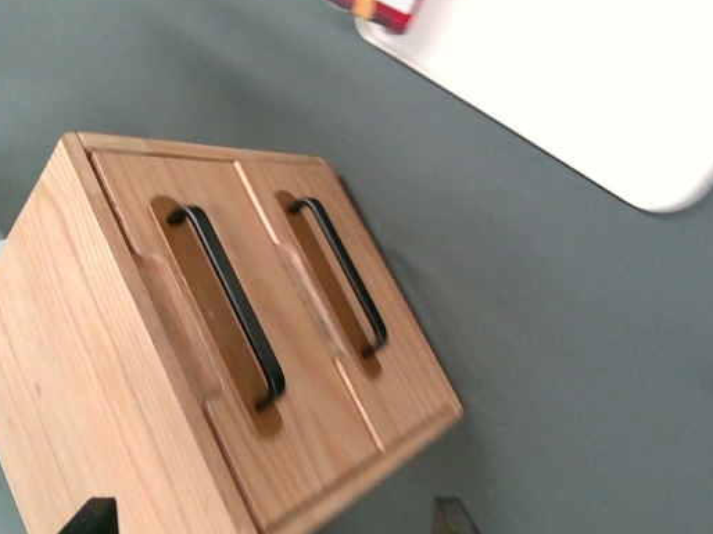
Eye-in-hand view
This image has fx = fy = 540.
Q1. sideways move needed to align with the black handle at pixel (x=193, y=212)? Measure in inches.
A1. 2.8 inches left

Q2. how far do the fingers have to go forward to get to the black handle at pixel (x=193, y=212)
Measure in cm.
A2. 24.6 centimetres

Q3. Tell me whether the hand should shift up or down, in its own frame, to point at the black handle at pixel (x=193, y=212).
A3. up

